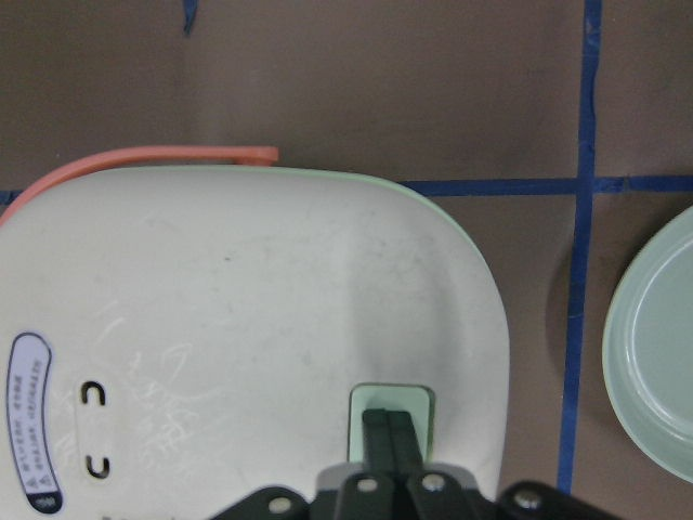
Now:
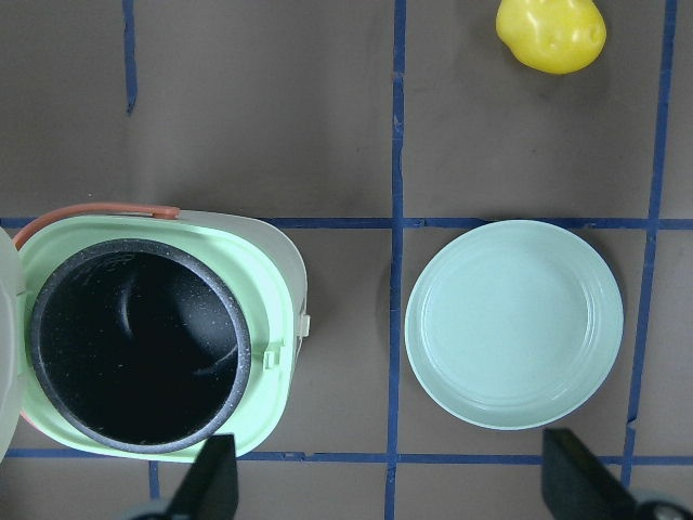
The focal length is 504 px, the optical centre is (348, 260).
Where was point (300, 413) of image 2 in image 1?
hidden
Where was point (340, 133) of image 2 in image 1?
[501, 49]
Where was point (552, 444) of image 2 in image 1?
on the gripper
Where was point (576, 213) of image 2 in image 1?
out of view
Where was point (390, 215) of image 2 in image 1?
[574, 173]
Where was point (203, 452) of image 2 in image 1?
on the gripper
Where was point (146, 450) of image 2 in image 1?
out of view
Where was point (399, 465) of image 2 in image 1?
out of view
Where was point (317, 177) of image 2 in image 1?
[464, 117]
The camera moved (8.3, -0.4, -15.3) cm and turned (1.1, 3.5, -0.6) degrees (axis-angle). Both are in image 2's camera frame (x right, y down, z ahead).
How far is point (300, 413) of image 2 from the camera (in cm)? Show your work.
Match in image 1: hidden, so can't triangulate
Estimated depth ≈ 51.0 cm
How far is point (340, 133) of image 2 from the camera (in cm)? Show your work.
Match in image 1: (501, 49)
Lens distortion: small
Corrected for the turn = (501, 49) rotated by (-1.1, -3.5, 0.6) degrees = (469, 65)
Disparity in x = 469 - 340 = 129 px
Pixels from centre = 469 - 348 = 121 px
Depth = (focal length * move right - pixels from centre * move ahead) / disparity = (504 * 8.3 - 121 * (-15.3)) / 129 = (4183.2 - (-1851.3)) / 129 = 6034.5 / 129 = 46.8 cm
